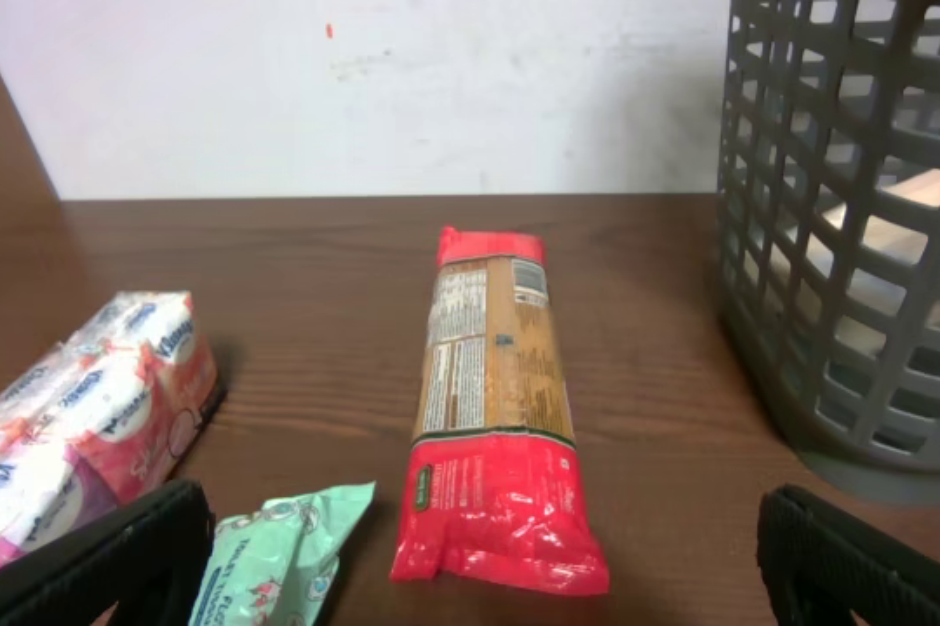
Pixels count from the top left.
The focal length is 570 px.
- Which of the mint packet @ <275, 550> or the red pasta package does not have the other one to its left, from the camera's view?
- the mint packet
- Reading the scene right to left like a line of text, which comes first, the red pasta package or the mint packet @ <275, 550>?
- the red pasta package
